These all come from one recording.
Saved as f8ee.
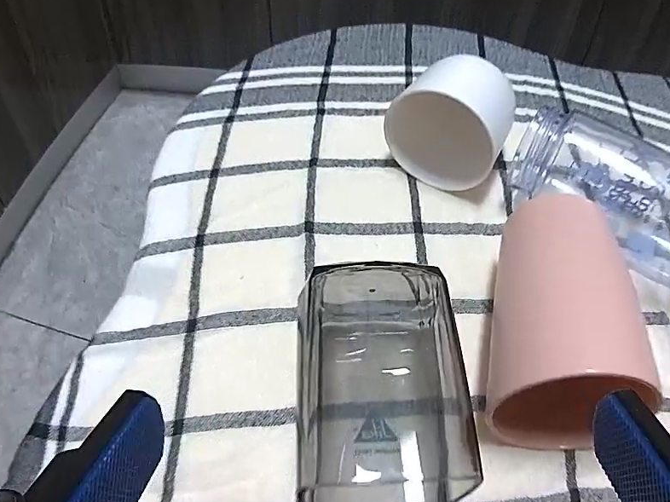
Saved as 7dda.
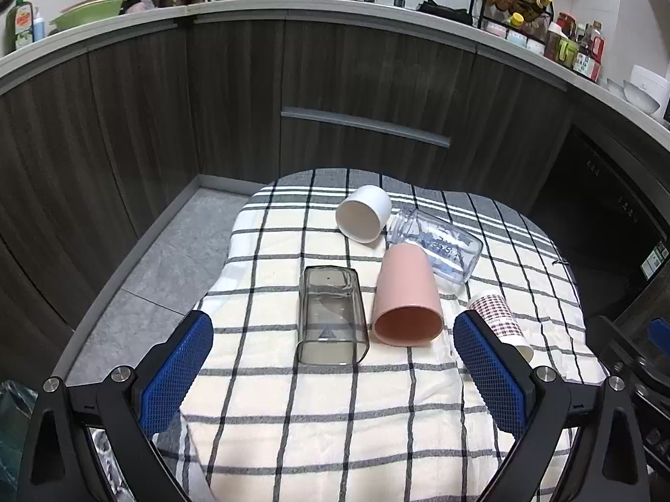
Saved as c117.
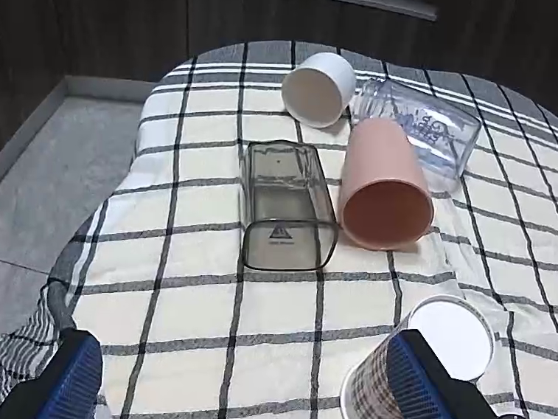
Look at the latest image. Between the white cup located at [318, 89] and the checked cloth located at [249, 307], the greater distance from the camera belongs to the white cup.
